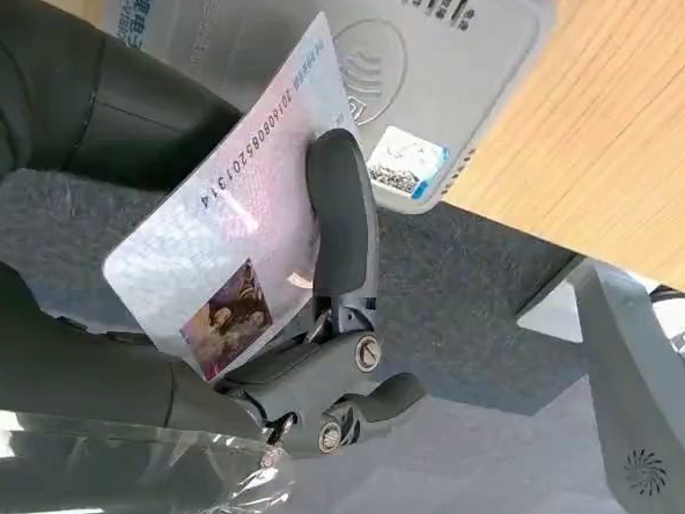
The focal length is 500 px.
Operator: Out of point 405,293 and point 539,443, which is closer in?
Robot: point 405,293
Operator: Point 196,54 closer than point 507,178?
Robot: yes
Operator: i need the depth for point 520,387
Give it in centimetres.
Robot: 179.9
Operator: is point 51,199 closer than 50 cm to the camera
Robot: no
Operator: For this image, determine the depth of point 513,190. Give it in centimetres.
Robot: 22.7
